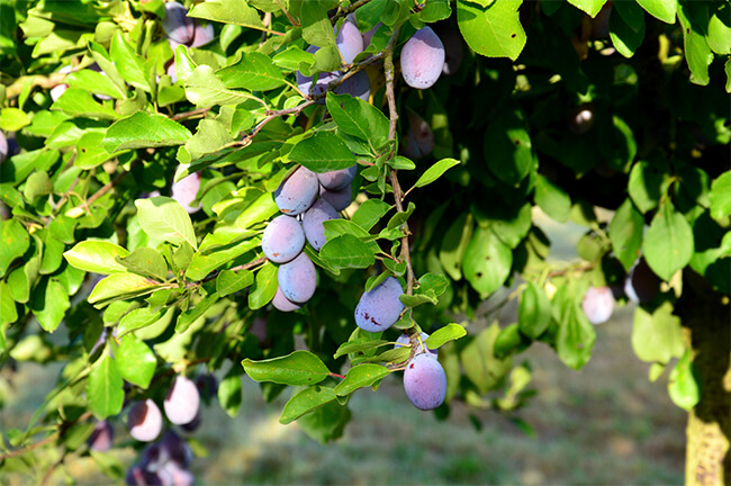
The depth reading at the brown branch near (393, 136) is 0.680m.
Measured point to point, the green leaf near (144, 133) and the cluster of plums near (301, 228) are 0.132m apart.
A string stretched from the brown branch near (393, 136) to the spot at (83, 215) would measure 0.370m.
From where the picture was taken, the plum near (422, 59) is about 0.722m away.
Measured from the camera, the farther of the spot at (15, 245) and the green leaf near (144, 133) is the spot at (15, 245).
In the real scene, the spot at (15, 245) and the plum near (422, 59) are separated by 0.402m, point to point.
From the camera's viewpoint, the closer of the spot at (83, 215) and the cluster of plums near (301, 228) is the cluster of plums near (301, 228).
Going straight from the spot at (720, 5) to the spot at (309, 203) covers 0.362m.
